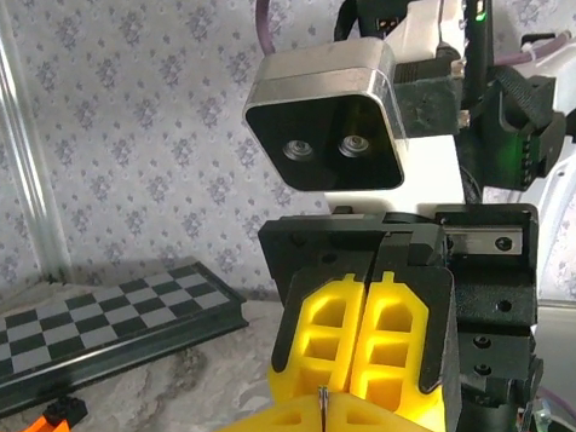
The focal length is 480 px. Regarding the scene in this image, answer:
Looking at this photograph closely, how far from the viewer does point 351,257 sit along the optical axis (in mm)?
164

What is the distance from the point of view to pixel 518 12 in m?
0.608

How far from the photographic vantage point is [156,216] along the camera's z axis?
0.871m

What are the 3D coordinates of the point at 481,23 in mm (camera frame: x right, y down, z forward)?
(84, -83, 206)

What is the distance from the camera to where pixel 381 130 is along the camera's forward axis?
131mm

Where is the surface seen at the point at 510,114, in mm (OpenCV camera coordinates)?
(125, -57, 264)

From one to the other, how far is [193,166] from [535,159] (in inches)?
25.01

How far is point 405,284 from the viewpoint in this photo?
0.145m

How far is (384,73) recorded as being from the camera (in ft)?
0.414

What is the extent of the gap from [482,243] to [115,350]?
1.788ft

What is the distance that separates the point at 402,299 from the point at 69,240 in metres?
0.925

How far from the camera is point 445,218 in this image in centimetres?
16.9

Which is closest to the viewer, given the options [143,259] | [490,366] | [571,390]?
[490,366]

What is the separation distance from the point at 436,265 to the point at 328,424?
0.088 metres

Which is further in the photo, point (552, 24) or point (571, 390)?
point (552, 24)

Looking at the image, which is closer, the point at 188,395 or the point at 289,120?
the point at 289,120

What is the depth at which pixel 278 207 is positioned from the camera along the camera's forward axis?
31.32 inches

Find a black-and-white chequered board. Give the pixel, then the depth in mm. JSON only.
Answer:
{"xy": [91, 335], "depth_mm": 623}
